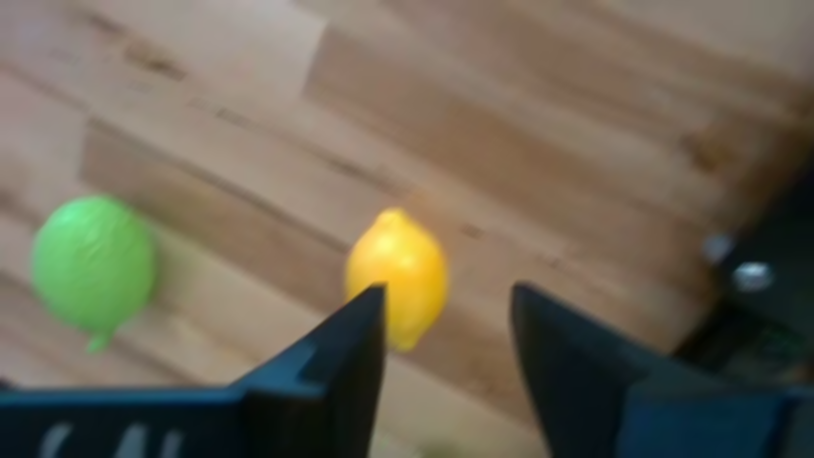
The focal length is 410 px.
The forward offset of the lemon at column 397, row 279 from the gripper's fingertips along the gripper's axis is 4.8 cm.
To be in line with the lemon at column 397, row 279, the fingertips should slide 1.6 cm left.
